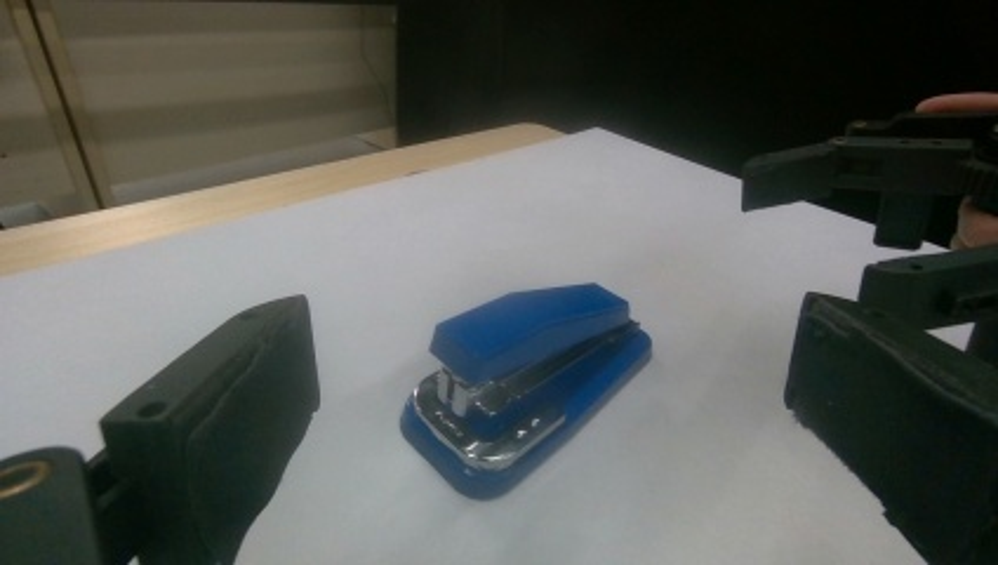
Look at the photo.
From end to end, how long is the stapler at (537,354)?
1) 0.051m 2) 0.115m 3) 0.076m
2
